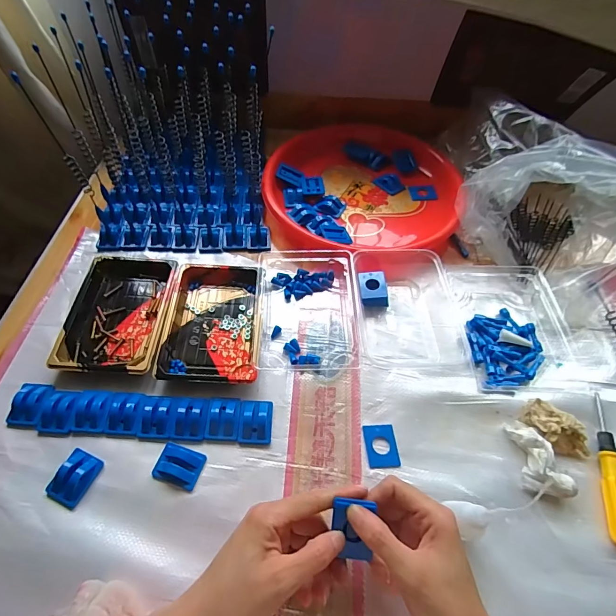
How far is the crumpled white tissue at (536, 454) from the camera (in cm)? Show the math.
Edge pixels: (511, 422), (560, 498)
Actual span ≈ 8.8 cm
Span in pixels = √((560 − 511)² + (498 − 422)²) = 90 px
Focal length ≈ 380 px
Depth = focal length × actual span / span in pixels = 380 × 8.8 / 90 = 37.2 cm
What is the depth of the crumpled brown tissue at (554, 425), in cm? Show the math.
Edge pixels: (528, 401), (588, 457)
Actual span ≈ 8.3 cm
Span in pixels = √((588 − 528)² + (457 − 401)²) = 82 px
Depth = focal length × actual span / span in pixels = 380 × 8.3 / 82 = 38.5 cm
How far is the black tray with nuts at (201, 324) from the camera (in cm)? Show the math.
Edge pixels: (207, 265), (207, 382)
Actual span ≈ 14.0 cm
Span in pixels = 382 − 265 = 117 px
Depth = focal length × actual span / span in pixels = 380 × 14.0 / 117 = 45.5 cm
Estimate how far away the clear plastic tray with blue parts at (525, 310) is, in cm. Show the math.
Edge pixels: (446, 269), (586, 390)
Actual span ≈ 22.5 cm
Span in pixels = √((586 − 446)² + (390 − 269)²) = 185 px
Depth = focal length × actual span / span in pixels = 380 × 22.5 / 185 = 46.2 cm
